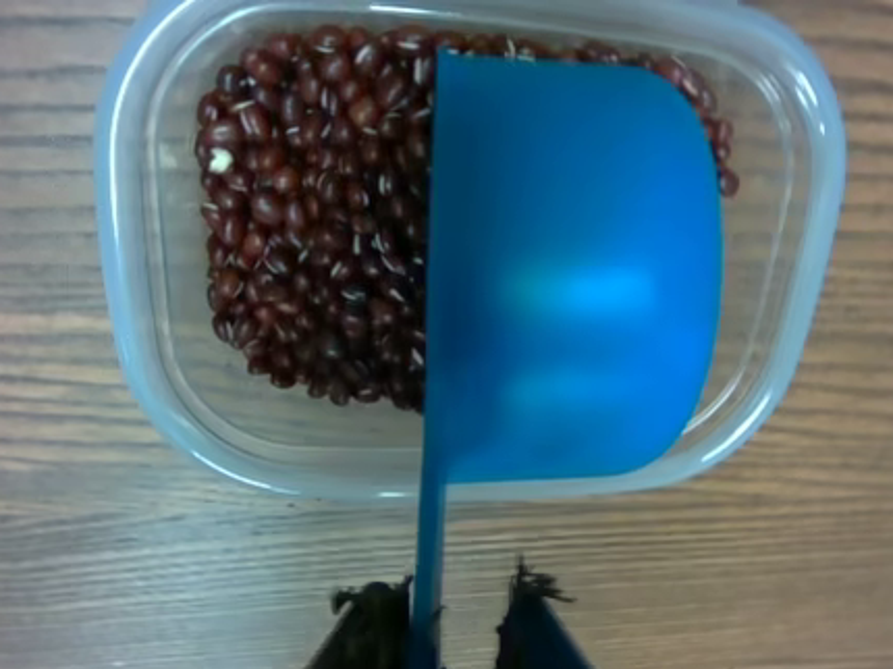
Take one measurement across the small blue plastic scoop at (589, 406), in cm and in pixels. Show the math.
Actual span: about 4.5 cm
Edges: (426, 399), (692, 412)
Apparent span = sqrt((692 - 426)^2 + (412 - 399)^2) = 266 px
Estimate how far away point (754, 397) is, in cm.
17.1
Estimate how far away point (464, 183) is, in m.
0.102
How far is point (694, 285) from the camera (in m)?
0.107
